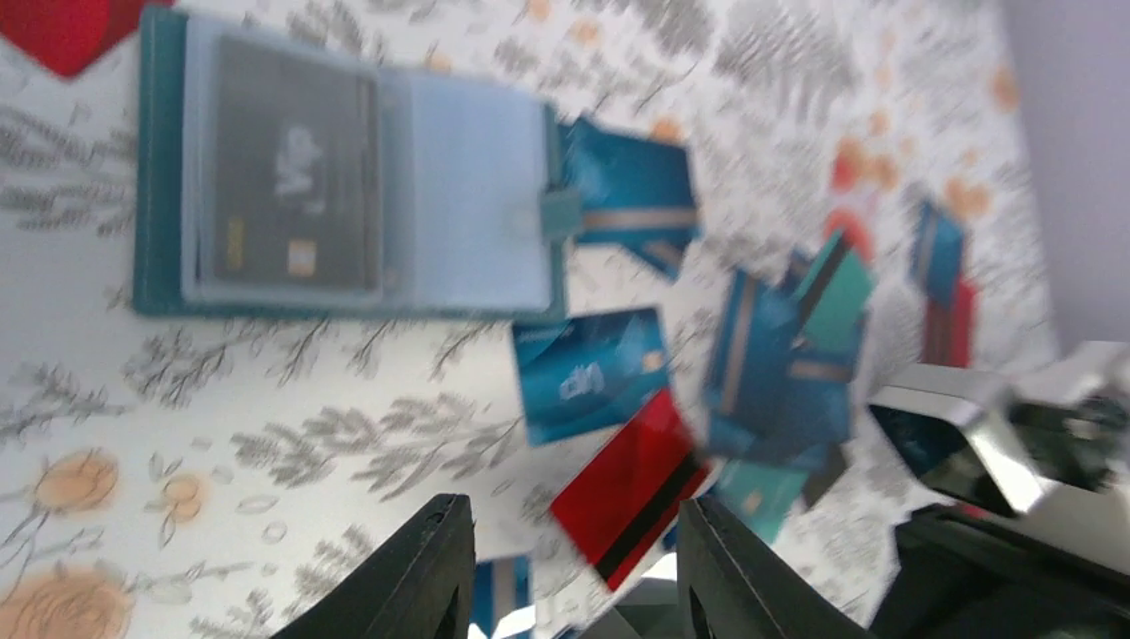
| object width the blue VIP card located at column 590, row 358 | 52 mm |
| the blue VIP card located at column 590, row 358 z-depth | 268 mm |
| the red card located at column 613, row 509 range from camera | 263 mm |
